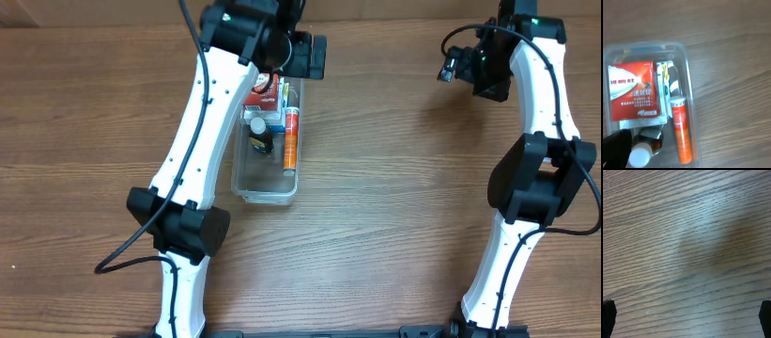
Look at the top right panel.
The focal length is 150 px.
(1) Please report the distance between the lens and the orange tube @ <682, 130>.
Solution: about 11.6 in
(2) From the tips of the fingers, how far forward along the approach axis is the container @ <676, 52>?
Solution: about 10.6 in
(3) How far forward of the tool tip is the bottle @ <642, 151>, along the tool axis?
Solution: about 3.1 in
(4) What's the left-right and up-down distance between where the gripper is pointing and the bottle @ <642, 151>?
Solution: left: 3.4 in, then down: 4.3 in
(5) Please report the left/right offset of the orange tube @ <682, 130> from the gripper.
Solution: left: 1.6 in
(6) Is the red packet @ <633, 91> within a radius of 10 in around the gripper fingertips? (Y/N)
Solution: Y
